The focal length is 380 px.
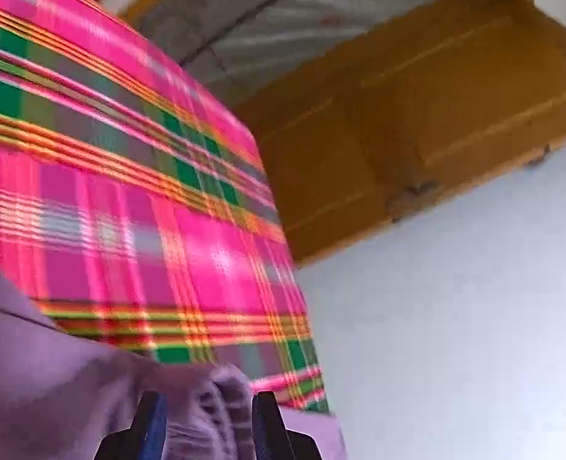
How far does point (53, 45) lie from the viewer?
267mm

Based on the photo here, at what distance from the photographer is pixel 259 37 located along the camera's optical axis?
166.3 centimetres

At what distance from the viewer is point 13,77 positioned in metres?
0.21

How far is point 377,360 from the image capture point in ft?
4.06

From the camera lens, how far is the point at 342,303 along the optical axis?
1.41 metres

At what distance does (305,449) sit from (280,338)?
0.30m

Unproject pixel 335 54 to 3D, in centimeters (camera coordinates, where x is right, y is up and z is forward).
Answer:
(29.2, 88.7, 176.2)

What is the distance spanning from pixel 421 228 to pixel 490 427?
0.73 m

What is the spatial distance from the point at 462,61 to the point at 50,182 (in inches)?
61.78

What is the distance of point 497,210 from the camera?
1219mm

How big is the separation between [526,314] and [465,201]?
17.86 inches

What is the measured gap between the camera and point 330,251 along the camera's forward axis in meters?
1.25

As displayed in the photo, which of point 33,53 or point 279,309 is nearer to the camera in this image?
point 33,53

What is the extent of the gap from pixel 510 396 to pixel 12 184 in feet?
4.24

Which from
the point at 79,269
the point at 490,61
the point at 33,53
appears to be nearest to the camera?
the point at 79,269

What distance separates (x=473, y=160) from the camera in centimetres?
109.6

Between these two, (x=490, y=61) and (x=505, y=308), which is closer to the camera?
(x=505, y=308)

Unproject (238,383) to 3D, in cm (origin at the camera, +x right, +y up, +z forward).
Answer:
(-1.8, -6.5, 15.1)

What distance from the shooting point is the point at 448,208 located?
51.71 inches

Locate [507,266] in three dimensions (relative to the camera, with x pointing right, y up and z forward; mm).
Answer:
(770, -84, 1126)

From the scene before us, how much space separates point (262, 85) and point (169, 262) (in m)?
1.81

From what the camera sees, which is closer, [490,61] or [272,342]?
[272,342]

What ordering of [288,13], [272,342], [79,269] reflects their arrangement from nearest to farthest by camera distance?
[79,269] < [272,342] < [288,13]
